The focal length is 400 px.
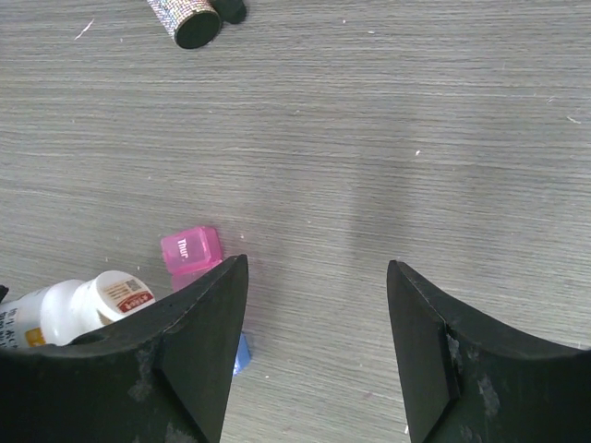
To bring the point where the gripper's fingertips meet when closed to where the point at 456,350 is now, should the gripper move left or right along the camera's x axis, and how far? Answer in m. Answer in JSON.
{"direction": "right", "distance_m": 0.022}

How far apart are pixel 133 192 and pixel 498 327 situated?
0.328m

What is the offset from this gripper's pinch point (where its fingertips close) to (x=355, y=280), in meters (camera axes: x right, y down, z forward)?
(0.036, 0.025, 0.138)

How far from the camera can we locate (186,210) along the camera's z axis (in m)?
0.334

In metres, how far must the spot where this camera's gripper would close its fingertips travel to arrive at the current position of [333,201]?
0.146

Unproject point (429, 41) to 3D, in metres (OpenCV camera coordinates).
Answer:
(0.091, -0.121, 0.262)

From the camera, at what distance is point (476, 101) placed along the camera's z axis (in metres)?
0.254

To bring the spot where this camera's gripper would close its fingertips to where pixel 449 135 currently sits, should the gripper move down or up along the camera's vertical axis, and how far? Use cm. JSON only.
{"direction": "up", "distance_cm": 7.5}

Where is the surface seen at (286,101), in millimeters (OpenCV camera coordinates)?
(-6, -89, 299)

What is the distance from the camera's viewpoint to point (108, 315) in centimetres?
23.3

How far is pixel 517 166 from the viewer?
0.247 meters

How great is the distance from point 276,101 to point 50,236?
0.832 ft

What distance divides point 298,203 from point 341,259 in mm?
52

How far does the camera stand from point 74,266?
37.8 cm

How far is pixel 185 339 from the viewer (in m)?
0.086

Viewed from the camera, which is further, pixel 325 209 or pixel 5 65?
pixel 5 65

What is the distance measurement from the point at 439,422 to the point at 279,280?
23.1 cm

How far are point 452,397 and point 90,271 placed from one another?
1.206ft

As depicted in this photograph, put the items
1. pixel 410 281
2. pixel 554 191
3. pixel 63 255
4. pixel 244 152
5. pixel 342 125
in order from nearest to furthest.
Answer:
pixel 410 281, pixel 554 191, pixel 342 125, pixel 244 152, pixel 63 255

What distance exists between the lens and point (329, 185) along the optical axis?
0.954ft

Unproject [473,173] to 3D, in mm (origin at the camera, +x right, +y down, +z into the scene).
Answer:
(118, -32, 256)

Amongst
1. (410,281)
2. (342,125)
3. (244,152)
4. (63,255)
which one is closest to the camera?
(410,281)

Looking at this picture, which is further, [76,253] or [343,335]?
[76,253]

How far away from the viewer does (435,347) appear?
0.273 ft

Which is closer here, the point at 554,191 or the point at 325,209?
the point at 554,191

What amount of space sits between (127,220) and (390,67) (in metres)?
0.249

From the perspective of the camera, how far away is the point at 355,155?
0.929 feet
